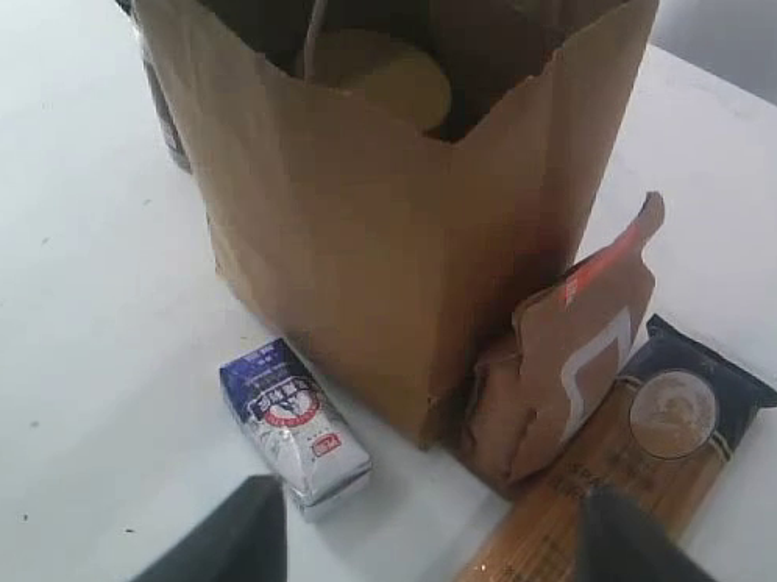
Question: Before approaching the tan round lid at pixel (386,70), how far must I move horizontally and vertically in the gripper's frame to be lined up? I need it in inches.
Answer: left: 1.0 in / up: 2.4 in

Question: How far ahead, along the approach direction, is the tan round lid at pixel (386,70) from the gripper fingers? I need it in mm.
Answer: 377 mm

